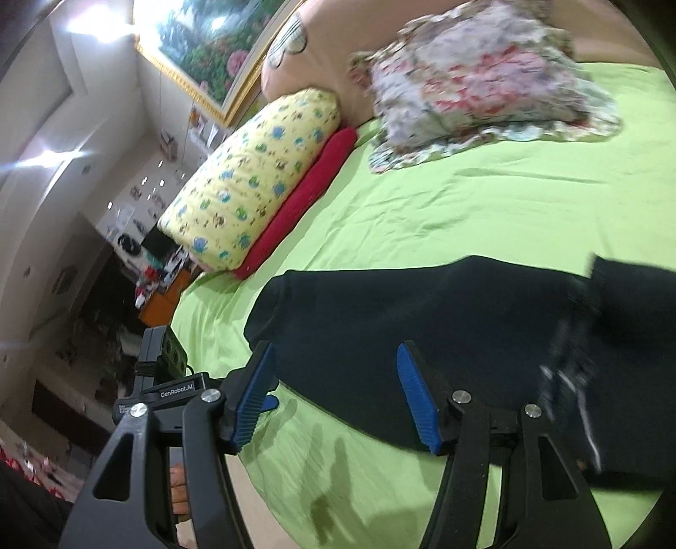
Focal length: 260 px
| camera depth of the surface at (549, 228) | 177 millimeters |
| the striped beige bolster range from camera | not in this picture |
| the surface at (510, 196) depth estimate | 224 millimeters |
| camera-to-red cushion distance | 549 millimeters |
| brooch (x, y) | can't see any brooch |
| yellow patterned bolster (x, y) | (254, 178) |
